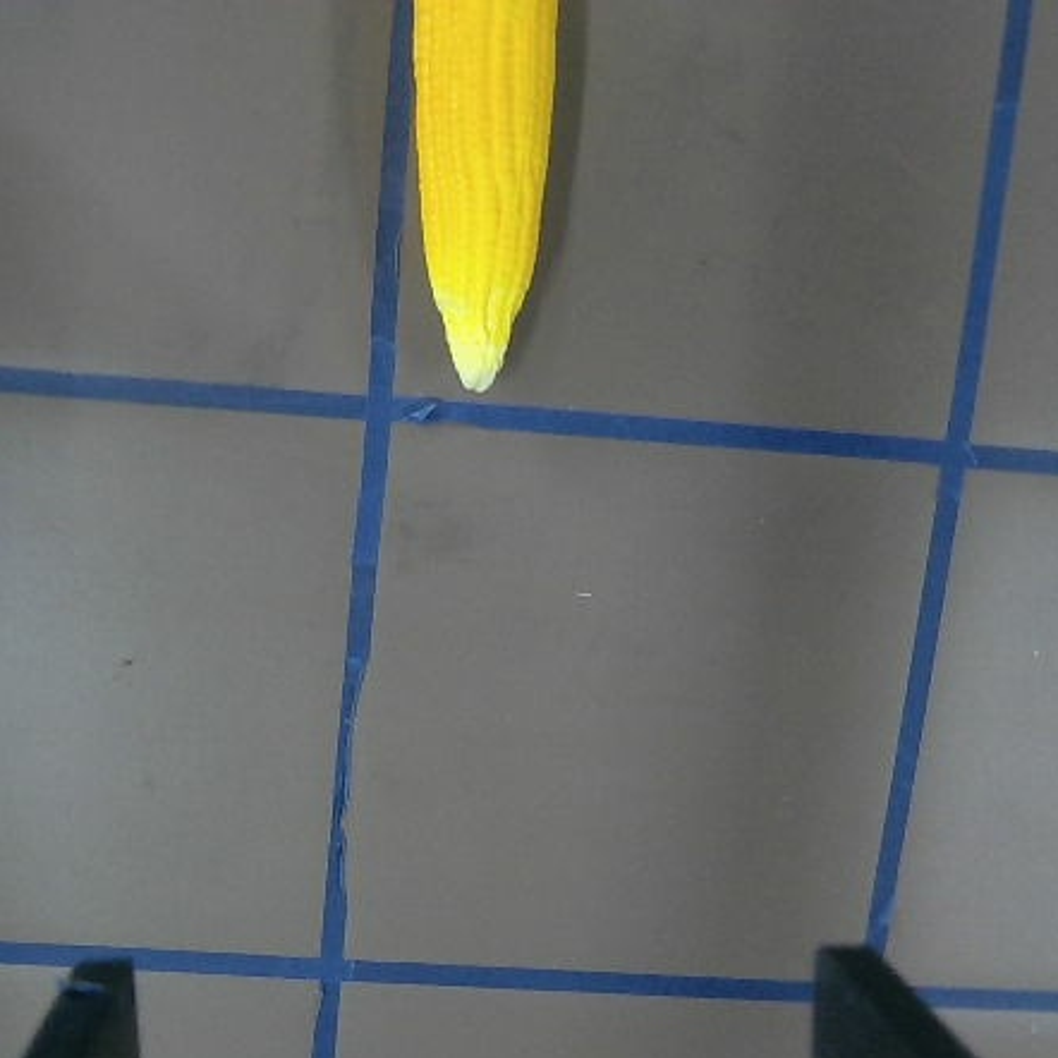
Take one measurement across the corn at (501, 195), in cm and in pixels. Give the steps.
Physical size ≈ 4.4 cm
Endpoints: (421, 192), (545, 198)
Apparent size = sqrt((545 - 421)^2 + (198 - 192)^2) = 124 px
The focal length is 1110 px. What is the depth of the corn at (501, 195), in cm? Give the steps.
Distance from the camera = focal length * physical size / apparent size = 1110 * 4.4 / 124 = 39.4 cm
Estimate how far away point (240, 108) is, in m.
0.415
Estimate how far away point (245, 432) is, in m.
0.435
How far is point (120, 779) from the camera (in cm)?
45.7
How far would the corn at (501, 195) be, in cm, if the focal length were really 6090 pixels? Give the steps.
Distance from the camera = focal length * physical size / apparent size = 6090 * 4.4 / 124 = 216.1 cm
